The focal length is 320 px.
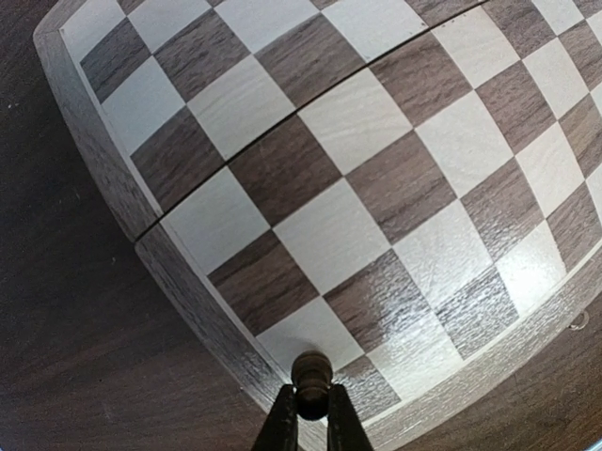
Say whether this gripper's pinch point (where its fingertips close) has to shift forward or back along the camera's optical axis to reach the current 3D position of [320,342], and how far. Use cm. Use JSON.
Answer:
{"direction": "forward", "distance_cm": 2.2}

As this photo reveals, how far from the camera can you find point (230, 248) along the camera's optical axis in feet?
0.365

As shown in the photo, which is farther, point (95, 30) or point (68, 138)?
point (68, 138)

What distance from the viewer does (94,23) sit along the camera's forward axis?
10.2 cm

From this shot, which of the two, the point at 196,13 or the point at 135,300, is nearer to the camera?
the point at 196,13

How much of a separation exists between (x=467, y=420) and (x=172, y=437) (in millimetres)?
175

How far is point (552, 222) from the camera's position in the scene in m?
0.105

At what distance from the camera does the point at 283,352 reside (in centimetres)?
11.6

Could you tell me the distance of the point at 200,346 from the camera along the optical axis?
145mm

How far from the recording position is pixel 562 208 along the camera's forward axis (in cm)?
10.4

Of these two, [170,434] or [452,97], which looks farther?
[170,434]

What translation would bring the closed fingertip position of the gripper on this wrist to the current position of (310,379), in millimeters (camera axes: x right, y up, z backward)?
(-1, 5, -6)

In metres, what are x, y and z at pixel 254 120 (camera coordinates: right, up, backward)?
(-0.019, 0.040, -0.105)

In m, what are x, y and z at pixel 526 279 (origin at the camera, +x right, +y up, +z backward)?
(0.089, -0.018, -0.109)

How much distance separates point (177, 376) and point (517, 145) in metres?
0.193

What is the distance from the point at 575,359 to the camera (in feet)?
0.452

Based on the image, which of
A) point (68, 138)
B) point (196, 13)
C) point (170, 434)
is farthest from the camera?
point (170, 434)

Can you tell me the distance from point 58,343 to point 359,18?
0.240 m

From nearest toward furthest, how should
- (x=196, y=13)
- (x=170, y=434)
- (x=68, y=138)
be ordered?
(x=196, y=13)
(x=68, y=138)
(x=170, y=434)

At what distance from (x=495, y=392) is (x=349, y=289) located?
0.117 m

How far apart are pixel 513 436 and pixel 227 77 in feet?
0.820

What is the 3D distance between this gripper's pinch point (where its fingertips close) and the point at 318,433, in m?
0.045

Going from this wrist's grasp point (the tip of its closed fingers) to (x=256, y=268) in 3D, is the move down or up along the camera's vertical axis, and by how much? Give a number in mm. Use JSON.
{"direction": "up", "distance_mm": 41}

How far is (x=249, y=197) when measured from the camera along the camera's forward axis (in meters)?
0.109

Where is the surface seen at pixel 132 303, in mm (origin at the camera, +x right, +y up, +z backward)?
(-92, -36, -144)

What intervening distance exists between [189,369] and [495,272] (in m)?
0.151

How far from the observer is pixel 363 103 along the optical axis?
0.103 metres
